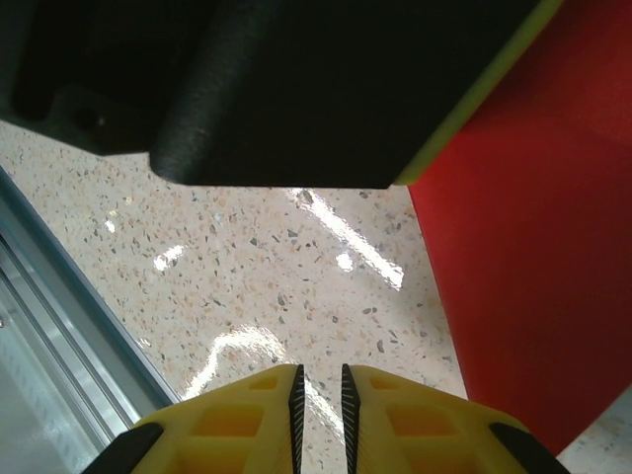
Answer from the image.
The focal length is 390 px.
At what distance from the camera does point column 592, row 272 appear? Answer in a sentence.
In camera coordinates, point column 592, row 272 has a depth of 0.084 meters.
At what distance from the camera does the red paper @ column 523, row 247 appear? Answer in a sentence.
In camera coordinates, the red paper @ column 523, row 247 has a depth of 0.091 meters.
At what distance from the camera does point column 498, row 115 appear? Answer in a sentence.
In camera coordinates, point column 498, row 115 has a depth of 0.088 meters.
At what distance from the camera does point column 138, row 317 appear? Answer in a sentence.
In camera coordinates, point column 138, row 317 has a depth of 0.194 meters.
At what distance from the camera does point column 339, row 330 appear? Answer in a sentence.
In camera coordinates, point column 339, row 330 has a depth of 0.127 meters.
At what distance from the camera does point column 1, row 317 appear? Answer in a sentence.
In camera coordinates, point column 1, row 317 has a depth of 0.299 meters.
